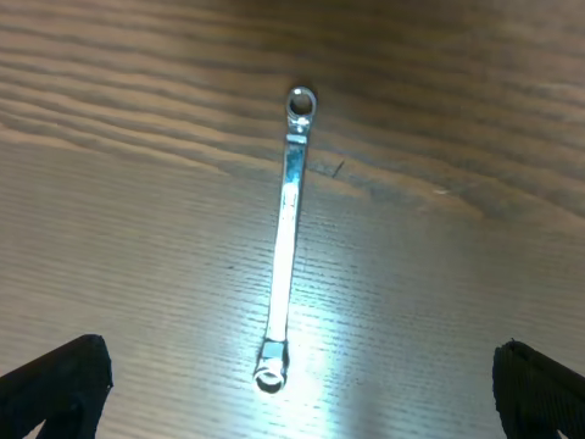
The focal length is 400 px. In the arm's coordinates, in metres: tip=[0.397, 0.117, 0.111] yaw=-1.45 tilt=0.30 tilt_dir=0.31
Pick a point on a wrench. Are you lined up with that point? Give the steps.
Wrench: at (287, 232)
Going straight down, the gripper lands at: (313, 245)
Offset right in the image ~ -0.014 m
Offset up in the image ~ 0.008 m
Image right, in the arm's axes = (cos(yaw), sin(yaw)) = (cos(-1.45), sin(-1.45)) = (0.121, -0.993)
Image up, in the arm's axes = (-sin(yaw), cos(yaw)) = (0.993, 0.121)
Move = offset right * image right + offset up * image up = -0.014 * (0.121, -0.993) + 0.008 * (0.993, 0.121) = (0.006, 0.015) m
New position = tip + move = (0.397, 0.117) + (0.006, 0.015) = (0.403, 0.132) m
Length of the move = sqrt(0.006**2 + 0.015**2) = 0.016 m
Lined up (within 0.02 m)? 0.016 < 0.02, so yes
